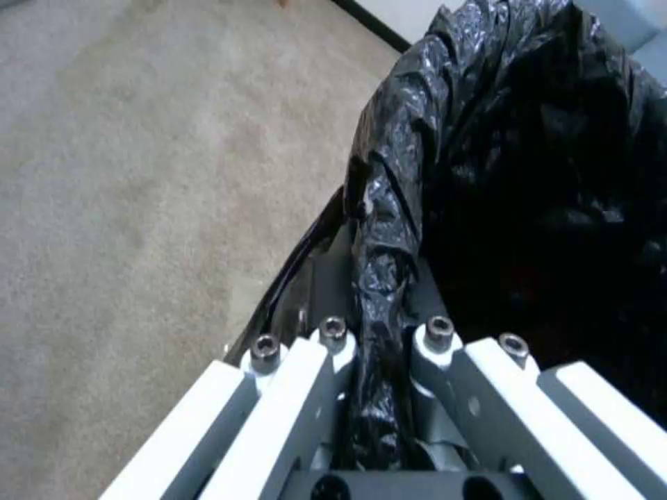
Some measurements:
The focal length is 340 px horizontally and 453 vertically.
[request] Give me the range from the camera to the surface at (299,433). Use cm.
[reply] ~6.9 cm
[request] How far from the surface at (100,128) is the surface at (577,79) in cm?
[reply] ~63.3 cm
[request] What's the distance from my viewpoint to the surface at (71,106) in cm?
[reply] ~53.7 cm
[request] Could you tell me how far apart the surface at (308,55) and the surface at (440,316) really are in cm?
[reply] ~109.0 cm
